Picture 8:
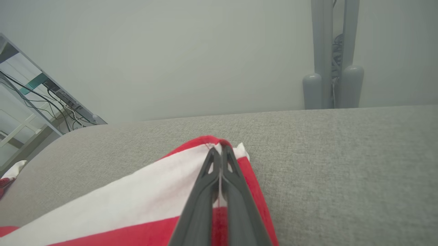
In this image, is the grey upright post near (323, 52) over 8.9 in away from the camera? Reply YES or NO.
YES
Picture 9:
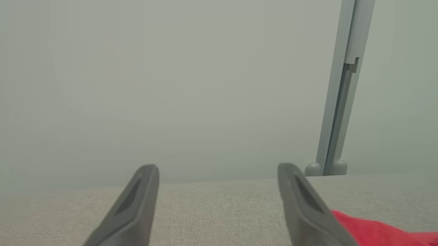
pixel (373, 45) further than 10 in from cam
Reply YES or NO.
YES
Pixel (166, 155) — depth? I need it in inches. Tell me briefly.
It's roughly 27.9 in from the lens.
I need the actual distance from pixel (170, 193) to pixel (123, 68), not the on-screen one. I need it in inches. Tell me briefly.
I get 13.0 in.
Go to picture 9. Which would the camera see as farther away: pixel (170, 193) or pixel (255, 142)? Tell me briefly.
Pixel (255, 142), I'd say.
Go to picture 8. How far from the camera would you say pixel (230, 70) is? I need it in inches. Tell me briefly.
I'd estimate 16.3 in.
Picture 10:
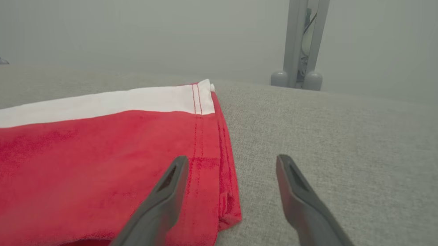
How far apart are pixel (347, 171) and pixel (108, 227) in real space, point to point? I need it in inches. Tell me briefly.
They're about 5.6 in apart.
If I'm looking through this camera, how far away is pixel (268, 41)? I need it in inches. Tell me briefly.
Pixel (268, 41) sits about 19.1 in away.
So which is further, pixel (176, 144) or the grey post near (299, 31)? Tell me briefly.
The grey post near (299, 31) is farther.
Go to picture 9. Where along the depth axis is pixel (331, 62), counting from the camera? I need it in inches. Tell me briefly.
Close to 27.0 in.
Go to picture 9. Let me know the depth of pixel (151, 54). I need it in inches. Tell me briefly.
Around 24.9 in.
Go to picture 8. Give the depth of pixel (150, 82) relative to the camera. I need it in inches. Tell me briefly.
17.9 in.
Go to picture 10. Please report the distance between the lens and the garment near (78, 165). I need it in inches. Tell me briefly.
5.7 in.
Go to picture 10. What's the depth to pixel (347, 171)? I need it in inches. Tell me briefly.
Roughly 5.4 in from the viewpoint.
